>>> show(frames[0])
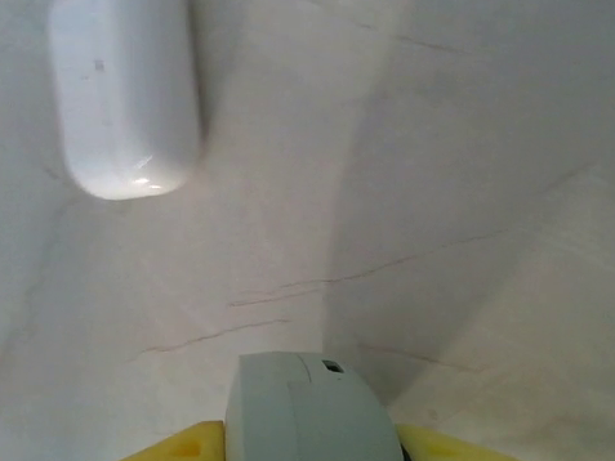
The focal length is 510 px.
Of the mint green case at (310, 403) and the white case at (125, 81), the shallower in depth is the mint green case.
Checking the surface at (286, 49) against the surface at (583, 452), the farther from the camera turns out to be the surface at (286, 49).
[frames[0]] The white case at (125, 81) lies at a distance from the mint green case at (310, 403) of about 88 millimeters.
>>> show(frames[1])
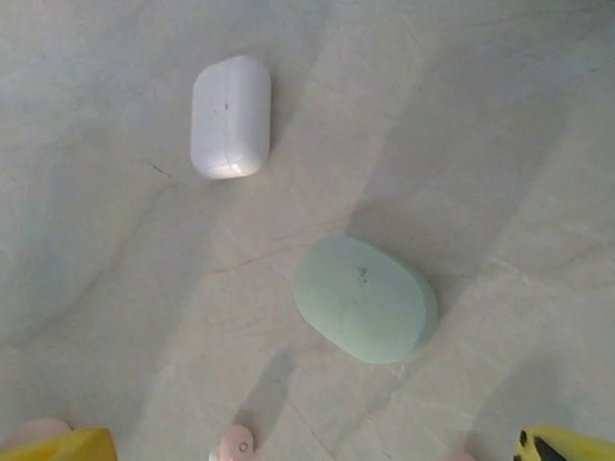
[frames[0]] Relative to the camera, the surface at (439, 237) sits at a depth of 101 millimeters.
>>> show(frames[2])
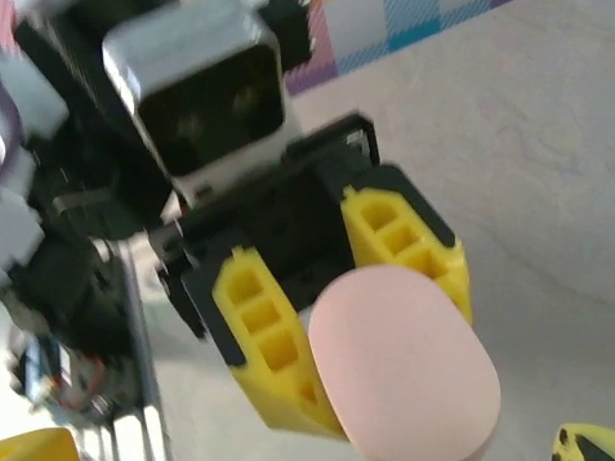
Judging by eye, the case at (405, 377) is 123 millimeters from the camera.
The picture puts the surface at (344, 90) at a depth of 694 millimeters.
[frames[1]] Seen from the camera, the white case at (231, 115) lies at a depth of 245 millimeters.
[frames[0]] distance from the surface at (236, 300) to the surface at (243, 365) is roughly 47 millimeters
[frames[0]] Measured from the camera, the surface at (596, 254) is 86 millimeters away.
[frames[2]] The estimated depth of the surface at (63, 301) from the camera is 420 millimeters.
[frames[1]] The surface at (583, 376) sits 173 millimeters from the camera.
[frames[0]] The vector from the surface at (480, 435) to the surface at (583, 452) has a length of 18 millimeters.
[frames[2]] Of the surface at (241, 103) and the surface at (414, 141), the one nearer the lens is the surface at (241, 103).
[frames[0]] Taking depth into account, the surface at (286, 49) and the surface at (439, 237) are 56 millimeters apart.
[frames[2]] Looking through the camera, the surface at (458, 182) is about 541 millimeters away.
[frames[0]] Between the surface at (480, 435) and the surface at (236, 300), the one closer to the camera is the surface at (480, 435).
